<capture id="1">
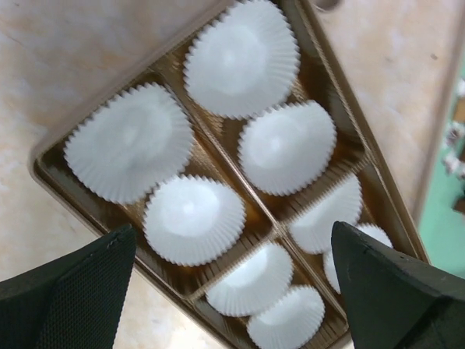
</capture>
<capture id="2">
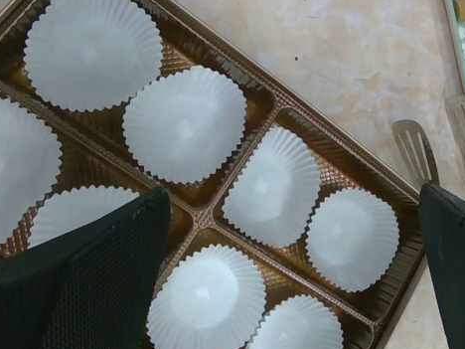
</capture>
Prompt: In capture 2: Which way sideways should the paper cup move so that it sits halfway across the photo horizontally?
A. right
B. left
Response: A. right

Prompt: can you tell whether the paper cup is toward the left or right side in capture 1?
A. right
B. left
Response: B. left

